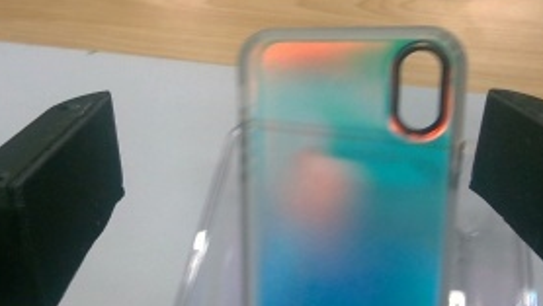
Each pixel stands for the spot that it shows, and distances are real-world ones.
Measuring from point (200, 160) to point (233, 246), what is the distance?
5.4 cm

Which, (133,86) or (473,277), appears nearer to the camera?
(473,277)

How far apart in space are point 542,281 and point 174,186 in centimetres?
18.0

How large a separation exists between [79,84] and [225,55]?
0.342 ft

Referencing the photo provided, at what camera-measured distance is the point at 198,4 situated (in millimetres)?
337

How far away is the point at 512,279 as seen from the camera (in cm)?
18.4

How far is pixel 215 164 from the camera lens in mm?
240

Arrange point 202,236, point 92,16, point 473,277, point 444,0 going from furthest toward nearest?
point 92,16 > point 444,0 > point 202,236 > point 473,277

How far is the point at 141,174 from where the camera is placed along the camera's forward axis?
247 mm

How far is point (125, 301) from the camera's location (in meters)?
0.21

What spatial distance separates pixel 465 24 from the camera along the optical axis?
0.28 m

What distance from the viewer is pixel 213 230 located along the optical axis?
8.76 inches

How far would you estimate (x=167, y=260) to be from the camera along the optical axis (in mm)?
220

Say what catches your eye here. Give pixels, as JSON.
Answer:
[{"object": "iridescent phone case", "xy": [352, 199]}]

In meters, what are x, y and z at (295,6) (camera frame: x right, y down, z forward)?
(0.018, -0.111, 0.316)

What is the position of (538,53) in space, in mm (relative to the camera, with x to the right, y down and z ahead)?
(169, -63, 265)

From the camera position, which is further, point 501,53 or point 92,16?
point 92,16

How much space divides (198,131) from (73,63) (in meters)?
0.12
